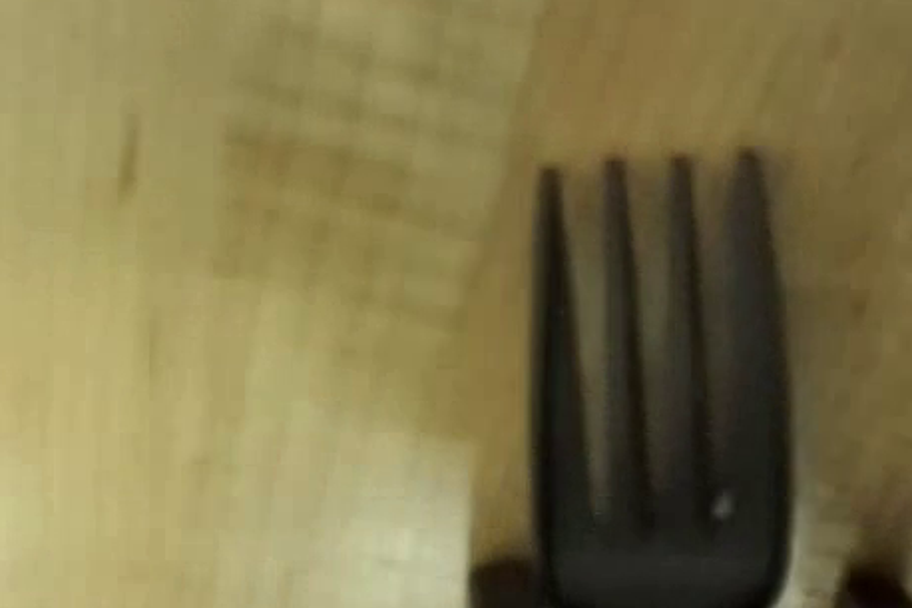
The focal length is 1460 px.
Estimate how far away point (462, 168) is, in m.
0.13
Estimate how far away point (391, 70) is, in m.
0.13
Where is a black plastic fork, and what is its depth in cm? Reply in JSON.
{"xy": [668, 565], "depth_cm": 14.6}
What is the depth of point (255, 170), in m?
0.14
